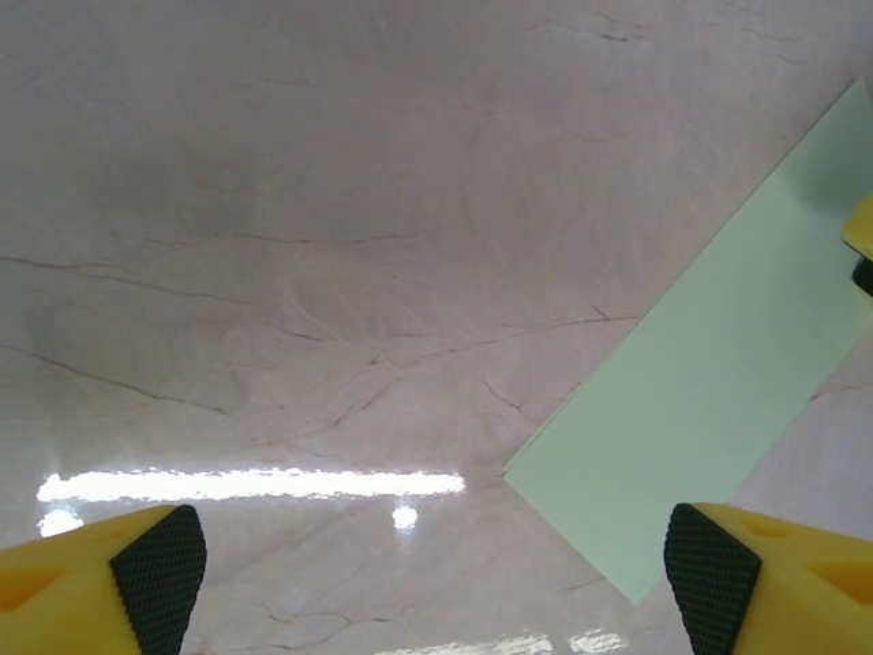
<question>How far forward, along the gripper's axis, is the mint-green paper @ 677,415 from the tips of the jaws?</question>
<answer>91 millimeters.</answer>
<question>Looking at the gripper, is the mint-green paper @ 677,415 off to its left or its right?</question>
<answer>Right.</answer>
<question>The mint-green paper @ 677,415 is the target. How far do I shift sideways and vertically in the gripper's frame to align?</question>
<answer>Right 89 millimeters; down 40 millimeters.</answer>
